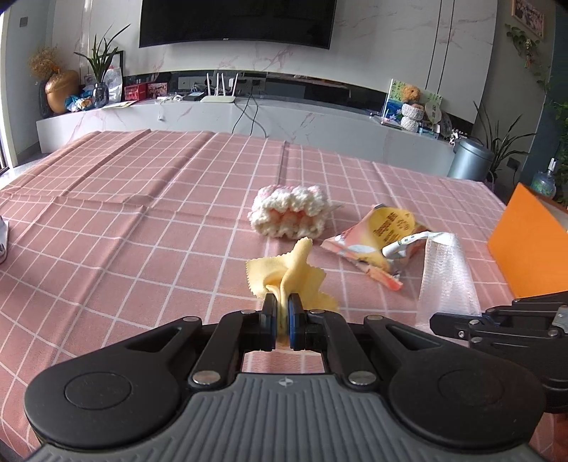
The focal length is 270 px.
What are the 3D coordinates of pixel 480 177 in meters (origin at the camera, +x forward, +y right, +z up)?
(1.224, 1.149, 0.357)

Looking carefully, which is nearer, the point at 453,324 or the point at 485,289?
the point at 453,324

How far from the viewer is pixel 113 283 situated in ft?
0.667

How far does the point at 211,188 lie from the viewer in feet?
1.150

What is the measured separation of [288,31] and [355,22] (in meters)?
0.422

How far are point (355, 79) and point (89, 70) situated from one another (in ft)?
6.272

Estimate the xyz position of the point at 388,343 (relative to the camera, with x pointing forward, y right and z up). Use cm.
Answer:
(7.6, 3.3, -3.4)

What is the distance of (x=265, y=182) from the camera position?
379 mm

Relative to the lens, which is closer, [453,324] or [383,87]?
[453,324]

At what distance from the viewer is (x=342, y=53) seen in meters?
1.282

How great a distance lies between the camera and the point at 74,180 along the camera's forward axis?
13.21 inches

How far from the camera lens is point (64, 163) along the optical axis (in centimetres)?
38.6

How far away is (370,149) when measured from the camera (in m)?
1.417

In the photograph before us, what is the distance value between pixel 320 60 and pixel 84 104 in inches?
63.15

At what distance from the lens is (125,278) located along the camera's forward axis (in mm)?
210

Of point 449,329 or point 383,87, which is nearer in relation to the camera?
point 449,329

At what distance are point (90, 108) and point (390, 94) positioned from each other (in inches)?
78.20
